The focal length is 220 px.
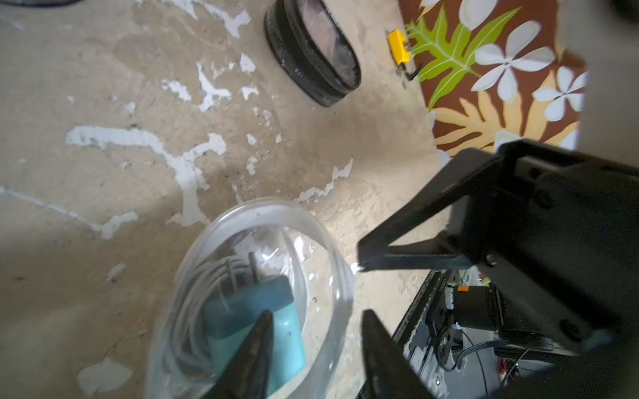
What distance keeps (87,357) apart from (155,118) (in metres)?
0.107

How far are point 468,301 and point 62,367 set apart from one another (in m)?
0.455

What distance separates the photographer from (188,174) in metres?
0.131

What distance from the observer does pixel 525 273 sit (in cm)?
10.8

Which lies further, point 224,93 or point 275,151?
point 275,151

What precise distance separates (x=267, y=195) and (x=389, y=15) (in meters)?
0.546

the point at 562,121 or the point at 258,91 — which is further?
the point at 562,121

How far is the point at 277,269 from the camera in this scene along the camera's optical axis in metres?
0.162

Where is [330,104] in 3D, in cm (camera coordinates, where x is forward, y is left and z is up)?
(24.4, -1.4, 9.5)

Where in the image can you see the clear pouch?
(262, 221)

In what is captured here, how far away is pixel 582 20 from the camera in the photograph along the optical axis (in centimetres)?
40.8

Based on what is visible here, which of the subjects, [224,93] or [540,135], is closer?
[224,93]

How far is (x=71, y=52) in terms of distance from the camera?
0.104 meters

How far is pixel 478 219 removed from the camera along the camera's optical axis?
0.120 m

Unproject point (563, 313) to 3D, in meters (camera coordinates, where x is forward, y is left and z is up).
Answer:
(0.094, -0.104, -0.046)

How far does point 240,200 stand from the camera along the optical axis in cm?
15.2

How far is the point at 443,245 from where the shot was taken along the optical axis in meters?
0.133

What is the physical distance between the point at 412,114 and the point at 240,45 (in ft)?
1.351
